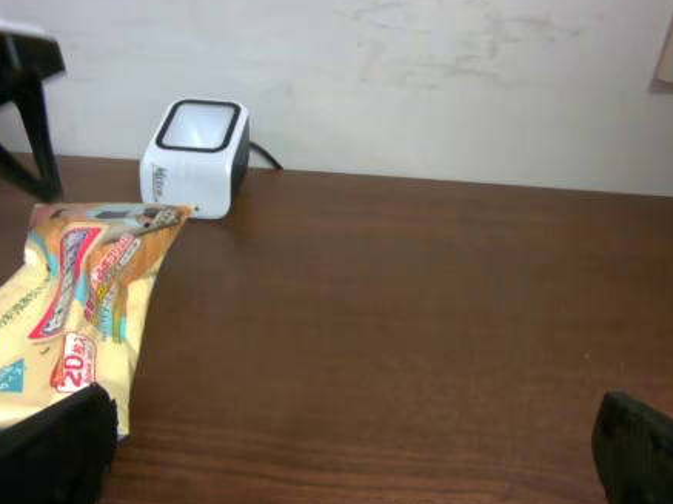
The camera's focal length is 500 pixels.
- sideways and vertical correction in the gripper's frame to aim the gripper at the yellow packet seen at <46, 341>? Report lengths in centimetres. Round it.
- It's 19 cm left and 12 cm down.
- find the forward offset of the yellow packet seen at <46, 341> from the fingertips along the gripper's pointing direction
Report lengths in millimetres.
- 174 mm ahead.
